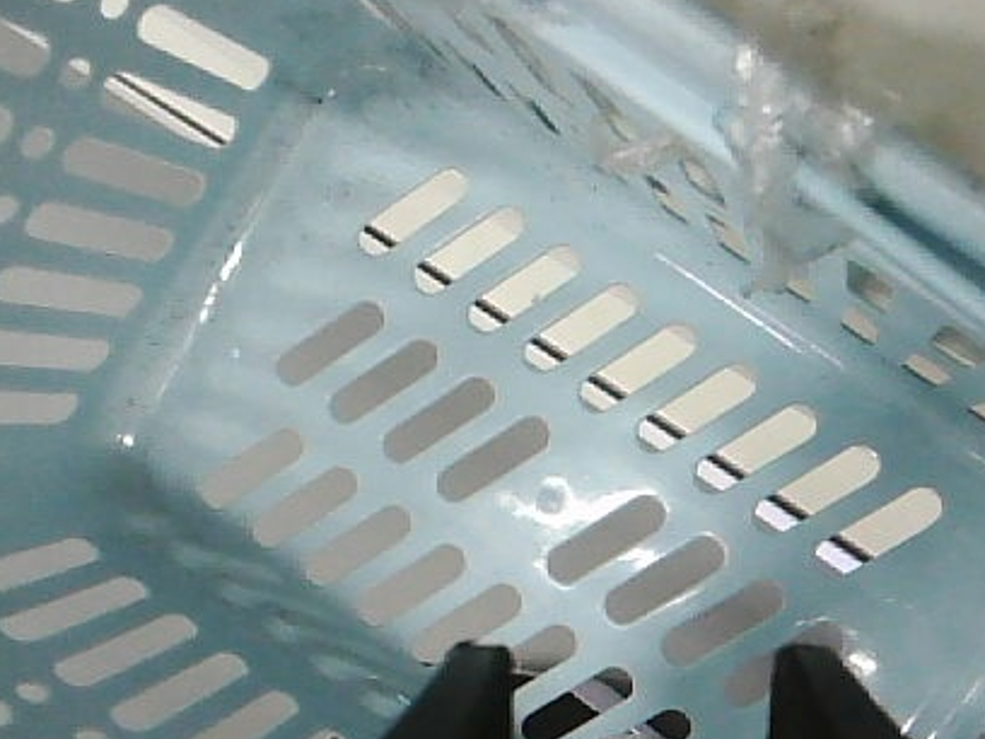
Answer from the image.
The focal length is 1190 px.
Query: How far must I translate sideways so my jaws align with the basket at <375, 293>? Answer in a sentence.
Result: The lateral shift required before the jaws line up with the basket at <375, 293> is 7.3 cm to the left.
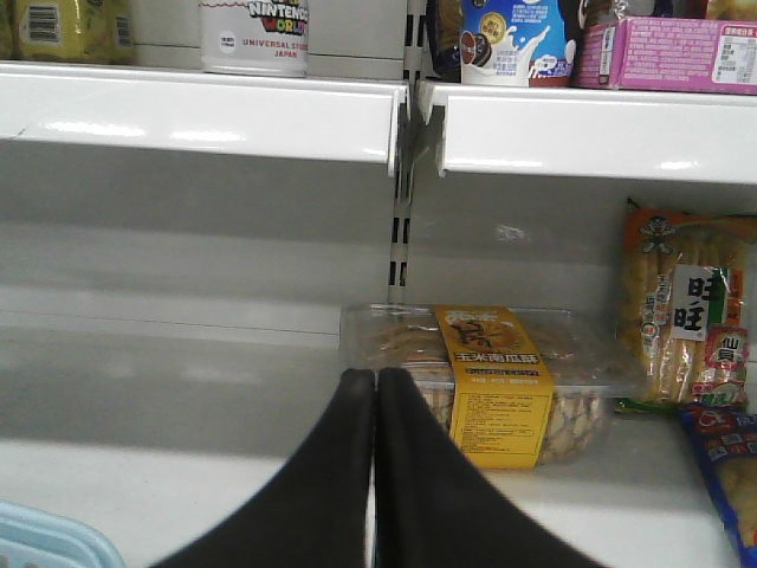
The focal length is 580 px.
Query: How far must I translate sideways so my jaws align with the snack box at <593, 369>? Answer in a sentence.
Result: The lateral shift required before the jaws line up with the snack box at <593, 369> is 17.3 cm to the right.
